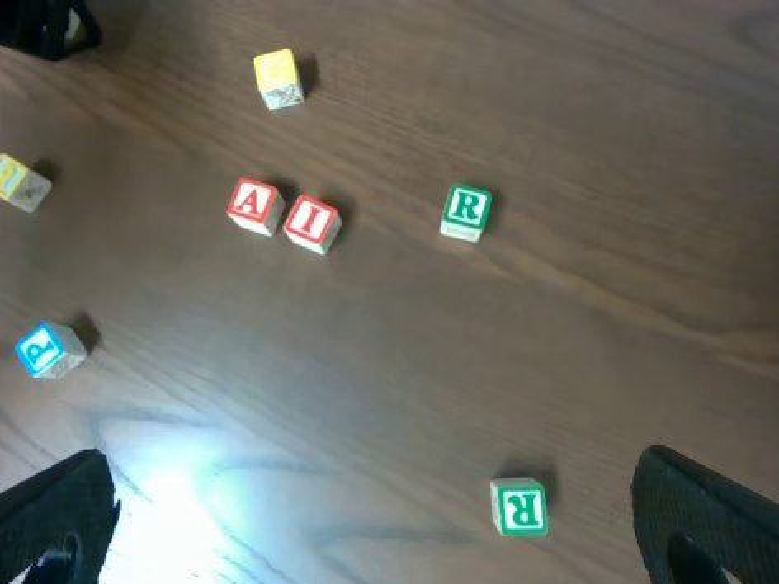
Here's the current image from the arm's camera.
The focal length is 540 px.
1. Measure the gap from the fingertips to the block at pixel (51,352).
About 0.367 metres.
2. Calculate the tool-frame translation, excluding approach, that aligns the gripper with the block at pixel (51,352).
Left by 0.228 metres, down by 0.126 metres.
